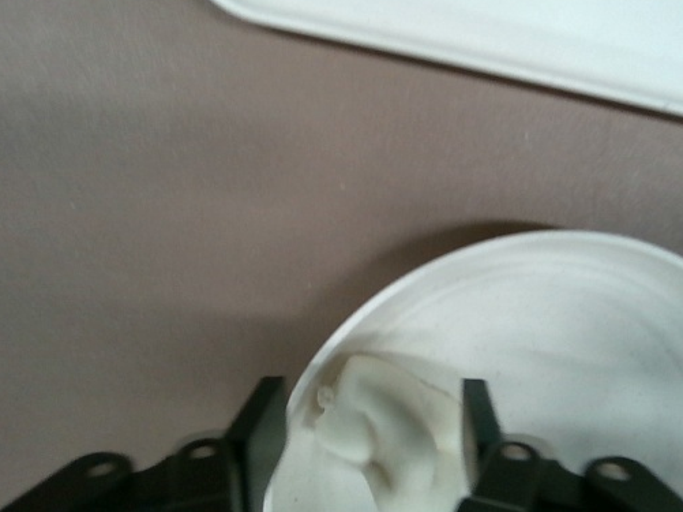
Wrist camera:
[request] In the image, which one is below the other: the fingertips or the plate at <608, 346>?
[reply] The fingertips
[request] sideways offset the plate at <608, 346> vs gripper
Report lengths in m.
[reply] Right by 0.082 meters
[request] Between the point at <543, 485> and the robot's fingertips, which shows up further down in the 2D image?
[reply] The point at <543, 485>
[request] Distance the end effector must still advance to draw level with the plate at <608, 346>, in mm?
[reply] Roughly 23 millimeters
